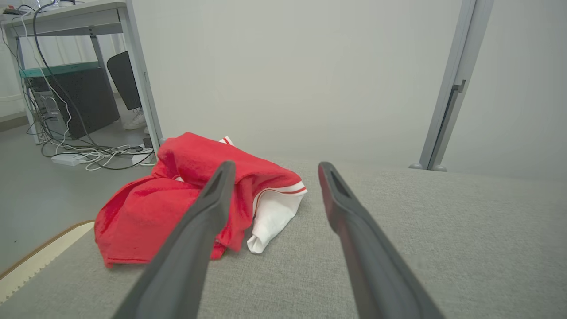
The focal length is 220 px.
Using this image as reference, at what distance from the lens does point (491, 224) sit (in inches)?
10.65

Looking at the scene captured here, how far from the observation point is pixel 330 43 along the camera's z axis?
60.6 centimetres

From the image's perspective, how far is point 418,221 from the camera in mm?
279

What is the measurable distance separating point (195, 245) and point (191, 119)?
2.795 feet

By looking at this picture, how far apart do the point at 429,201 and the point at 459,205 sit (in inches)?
1.66

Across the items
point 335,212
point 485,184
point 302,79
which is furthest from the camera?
point 302,79

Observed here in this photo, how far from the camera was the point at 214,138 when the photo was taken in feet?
2.753

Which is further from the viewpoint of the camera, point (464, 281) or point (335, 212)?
point (464, 281)

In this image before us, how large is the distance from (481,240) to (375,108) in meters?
0.470

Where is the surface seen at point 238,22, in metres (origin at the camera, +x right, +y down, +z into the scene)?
(-0.135, -0.397, 0.644)

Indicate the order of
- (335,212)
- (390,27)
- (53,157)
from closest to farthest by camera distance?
(335,212) < (390,27) < (53,157)

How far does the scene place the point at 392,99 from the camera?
62.6 cm

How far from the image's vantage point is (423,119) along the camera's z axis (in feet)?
2.063

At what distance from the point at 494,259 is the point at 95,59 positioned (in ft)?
8.455

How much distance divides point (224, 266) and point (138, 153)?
130.5cm

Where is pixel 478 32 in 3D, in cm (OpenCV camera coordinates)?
(48.6, -30.6, 51.3)

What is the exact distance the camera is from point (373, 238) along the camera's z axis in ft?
0.217

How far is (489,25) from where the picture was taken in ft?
1.638

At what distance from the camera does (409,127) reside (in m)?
0.647

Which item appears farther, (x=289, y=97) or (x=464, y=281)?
(x=289, y=97)

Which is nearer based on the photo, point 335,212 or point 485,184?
point 335,212

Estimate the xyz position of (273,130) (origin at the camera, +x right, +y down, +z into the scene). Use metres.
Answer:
(-0.036, -0.084, 0.766)

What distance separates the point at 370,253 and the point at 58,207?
130.5 cm
